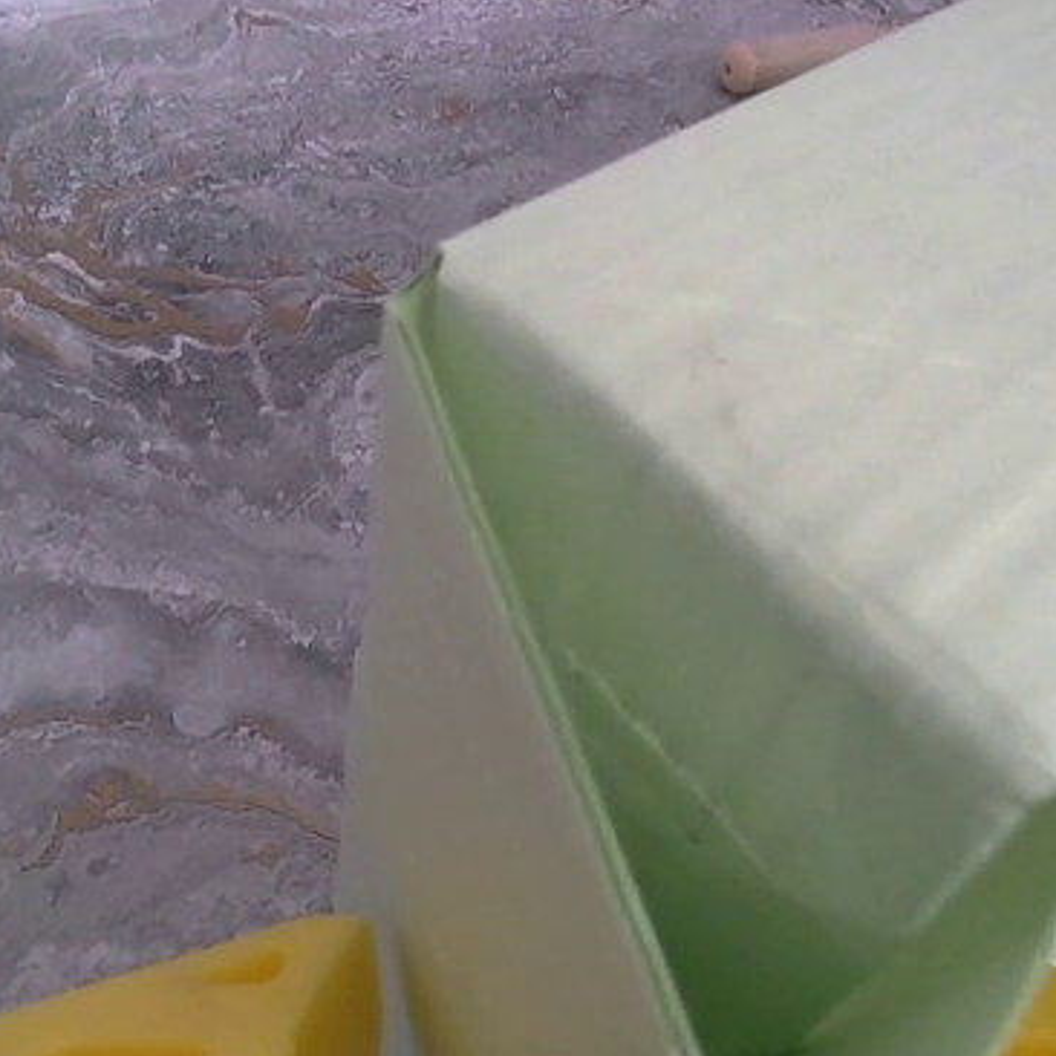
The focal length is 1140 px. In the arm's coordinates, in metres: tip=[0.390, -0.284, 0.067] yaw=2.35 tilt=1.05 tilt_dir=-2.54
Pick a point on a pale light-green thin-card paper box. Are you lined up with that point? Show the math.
Pale light-green thin-card paper box: pixel (849, 451)
Where the gripper would land if lowered straight down: (601, 978)
Error right in the picture ~ -0.006 m (as if seen from straight overhead; perspective puts the point's pixel right of the landing spot)
Error up in the picture ~ 0.009 m
Picture right, in the arm's axes = (cos(yaw), sin(yaw)) = (cos(2.35), sin(2.35)) = (-0.703, 0.711)
Picture up, in the arm's axes = (-sin(yaw), cos(yaw)) = (-0.711, -0.703)
Move = error right * picture right + error up * picture up = -0.006 * (-0.703, 0.711) + 0.009 * (-0.711, -0.703) = (-0.002, -0.011) m
New position = tip + move = (0.390, -0.284) + (-0.002, -0.011) = (0.388, -0.295) m
Length of the move = sqrt((-0.002)**2 + (-0.011)**2) = 0.011 m
Lined up (within 0.02 m)? 0.011 < 0.02, so yes
